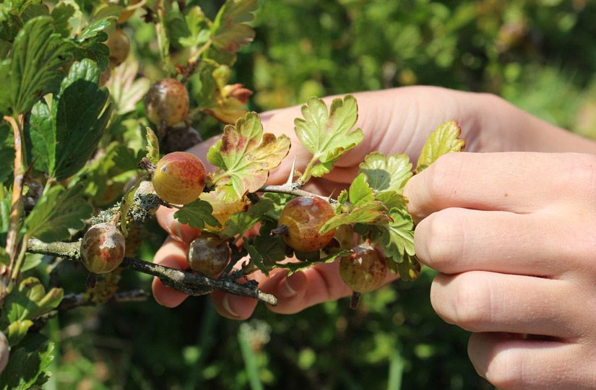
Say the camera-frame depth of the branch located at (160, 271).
28.0 cm.
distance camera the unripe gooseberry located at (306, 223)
27.5 cm.
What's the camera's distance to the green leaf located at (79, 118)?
26.7 cm.
